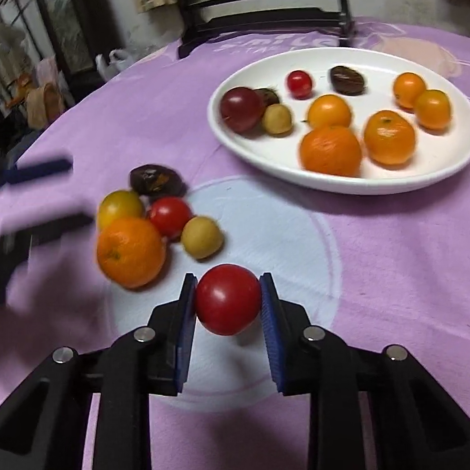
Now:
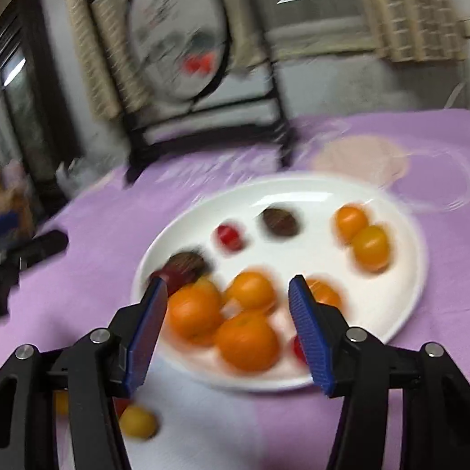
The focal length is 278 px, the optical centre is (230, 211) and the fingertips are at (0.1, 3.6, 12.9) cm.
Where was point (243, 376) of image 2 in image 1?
[324, 174]
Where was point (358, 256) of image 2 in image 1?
[420, 115]
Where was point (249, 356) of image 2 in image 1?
[330, 161]
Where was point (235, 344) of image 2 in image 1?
[316, 150]
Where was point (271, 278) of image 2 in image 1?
[348, 105]
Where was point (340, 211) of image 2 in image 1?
[404, 75]
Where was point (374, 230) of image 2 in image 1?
[437, 93]
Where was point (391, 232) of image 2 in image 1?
[450, 103]
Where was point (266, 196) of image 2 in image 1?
[333, 60]
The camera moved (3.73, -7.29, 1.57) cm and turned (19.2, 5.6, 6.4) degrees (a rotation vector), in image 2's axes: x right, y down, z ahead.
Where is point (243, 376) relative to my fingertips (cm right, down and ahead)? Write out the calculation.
Match in image 1: (324, 174)
Lens distortion: too large to triangulate
Depth by eye ≈ 15.6 cm
Right of the camera ≈ 0.8 cm
Down from the camera ≈ 10.6 cm
From the fingertips = (right, down, depth) - fingertips = (0.8, 10.6, 15.6) - (0.1, 3.6, 12.9) = (0.7, 7.0, 2.7) cm
Would closing now pinch that exact spot? no
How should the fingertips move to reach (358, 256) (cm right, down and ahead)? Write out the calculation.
Match in image 1: (420, 115)
Lens distortion: too large to triangulate
Depth by eye ≈ 20.7 cm
Right of the camera ≈ 10.4 cm
Down from the camera ≈ 3.7 cm
From the fingertips = (right, down, depth) - fingertips = (10.4, 3.7, 20.7) - (0.1, 3.6, 12.9) = (10.3, 0.1, 7.8) cm
Would closing now pinch that exact spot? no
